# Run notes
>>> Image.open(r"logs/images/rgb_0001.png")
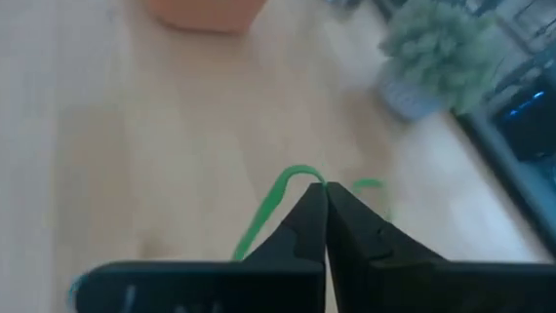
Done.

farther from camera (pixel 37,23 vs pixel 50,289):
pixel 37,23
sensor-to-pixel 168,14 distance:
33.1 cm
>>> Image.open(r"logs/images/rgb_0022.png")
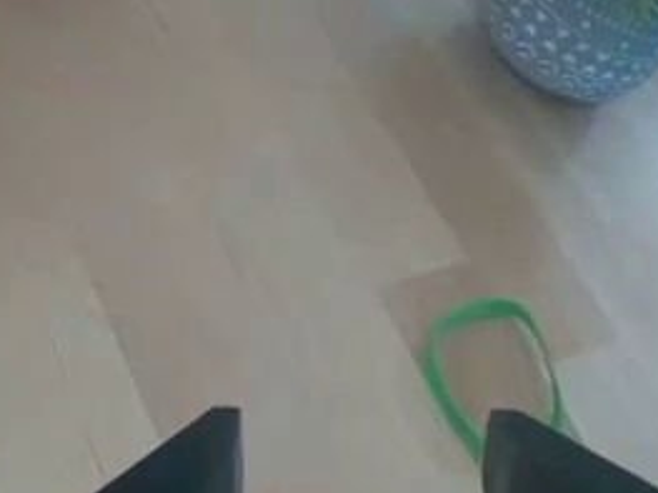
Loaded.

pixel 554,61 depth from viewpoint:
37.0 cm
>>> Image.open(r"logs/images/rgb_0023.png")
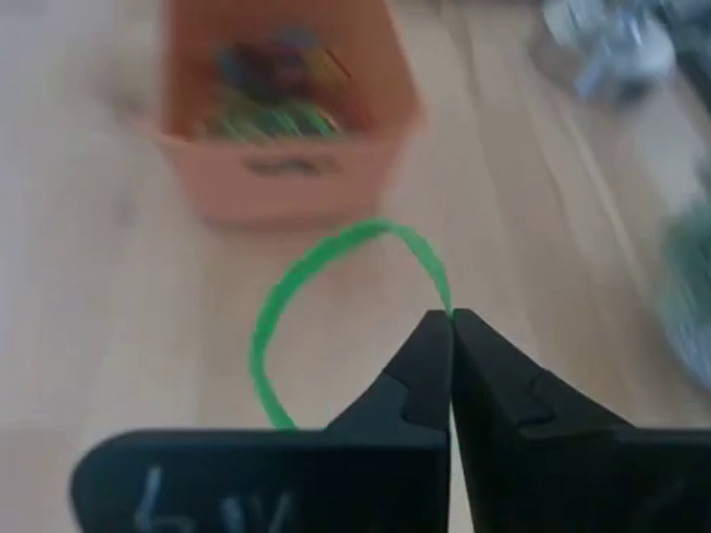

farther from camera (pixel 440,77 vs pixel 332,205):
pixel 440,77
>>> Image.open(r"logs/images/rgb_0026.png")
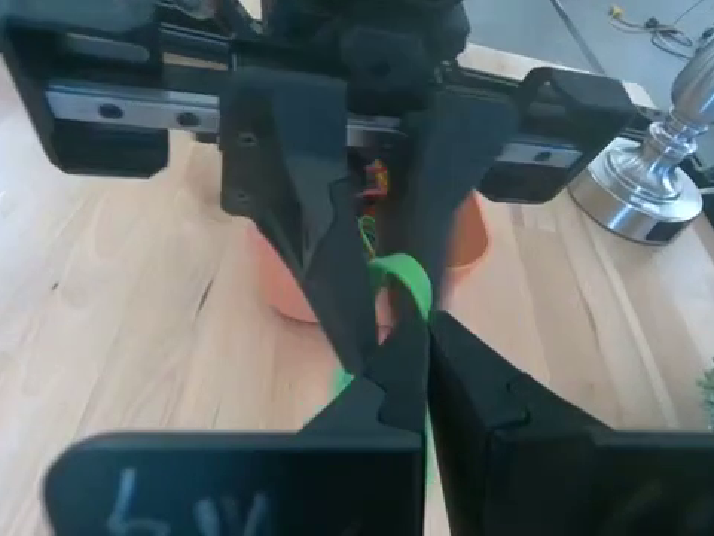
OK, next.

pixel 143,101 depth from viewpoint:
13.7 cm
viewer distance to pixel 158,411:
26.4 cm
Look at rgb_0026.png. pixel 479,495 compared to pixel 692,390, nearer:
pixel 479,495
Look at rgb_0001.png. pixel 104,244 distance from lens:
20.6 cm
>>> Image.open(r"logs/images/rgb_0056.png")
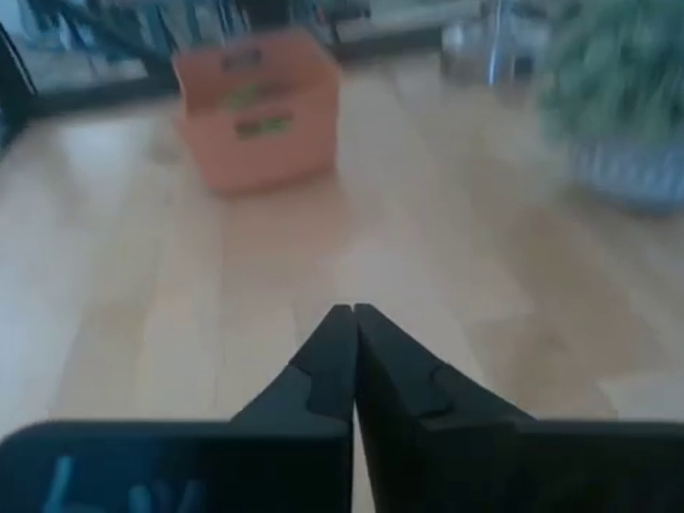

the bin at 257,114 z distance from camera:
35.1 cm
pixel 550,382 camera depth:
23.5 cm
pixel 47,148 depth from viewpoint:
53.1 cm
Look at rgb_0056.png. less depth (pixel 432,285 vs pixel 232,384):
pixel 232,384
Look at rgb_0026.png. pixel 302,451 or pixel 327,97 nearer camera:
pixel 302,451
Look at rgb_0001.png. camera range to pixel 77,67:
27.1 cm
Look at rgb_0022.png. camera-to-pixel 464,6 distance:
42.2 cm
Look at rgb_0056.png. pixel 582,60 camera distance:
29.0 cm
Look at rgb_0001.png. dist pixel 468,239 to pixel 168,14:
41.2 cm
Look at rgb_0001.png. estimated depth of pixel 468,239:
35.6 cm
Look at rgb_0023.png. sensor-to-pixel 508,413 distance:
6.3 cm
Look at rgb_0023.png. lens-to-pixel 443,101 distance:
38.7 cm
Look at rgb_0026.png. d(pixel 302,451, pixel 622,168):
50.6 cm
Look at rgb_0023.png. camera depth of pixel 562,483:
4.6 cm
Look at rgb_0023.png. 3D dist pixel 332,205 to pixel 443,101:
16.4 cm
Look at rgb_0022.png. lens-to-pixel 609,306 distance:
32.9 cm
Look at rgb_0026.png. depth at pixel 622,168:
45.6 cm
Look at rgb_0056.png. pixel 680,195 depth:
31.0 cm
